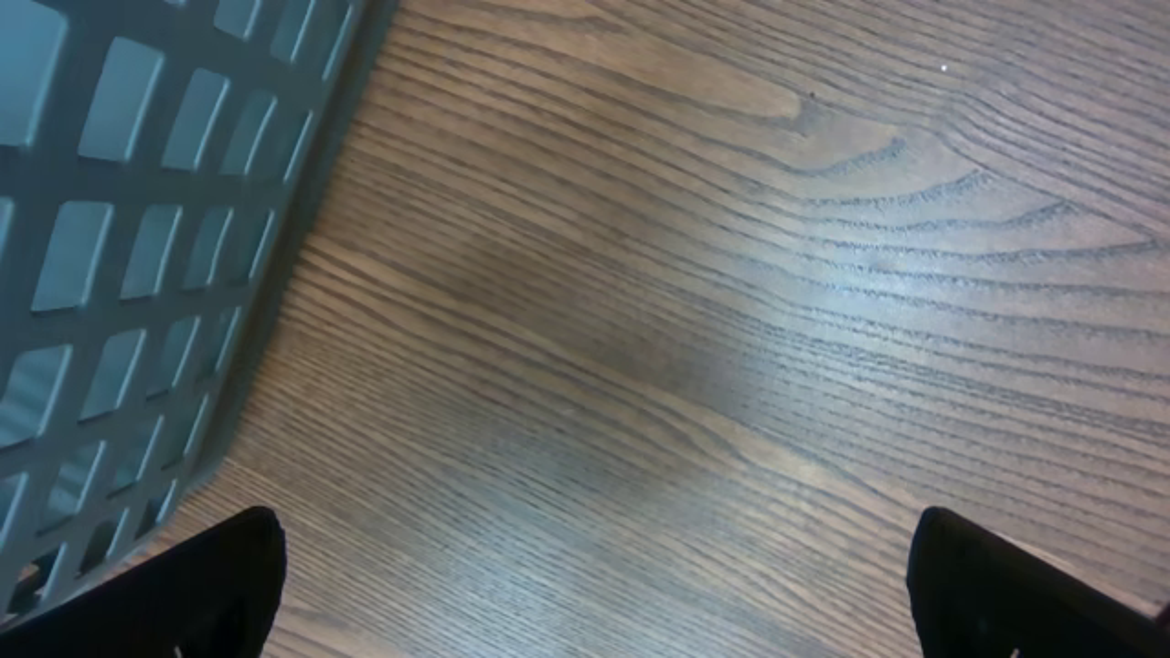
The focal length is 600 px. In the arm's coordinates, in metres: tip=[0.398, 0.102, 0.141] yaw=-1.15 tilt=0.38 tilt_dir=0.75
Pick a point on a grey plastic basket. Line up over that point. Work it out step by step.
Grey plastic basket: pixel (172, 108)
Spot straight below the gripper: (633, 378)
Offset right in the image ≈ -0.107 m
Offset up in the image ≈ 0.081 m
Image right, in the arm's axes = (cos(yaw), sin(yaw)) = (cos(-1.15), sin(-1.15)) = (0.408, -0.913)
Image up, in the arm's axes = (-sin(yaw), cos(yaw)) = (0.913, 0.408)
Move = offset right × image right + offset up × image up = -0.107 × (0.408, -0.913) + 0.081 × (0.913, 0.408) = (0.030, 0.131) m
New position = tip + move = (0.398, 0.102) + (0.030, 0.131) = (0.428, 0.233) m
Distance to move = √(0.030² + 0.131²) = 0.134 m
Lined up before moving (within 0.02 m)? 0.134 ≥ 0.02, so no
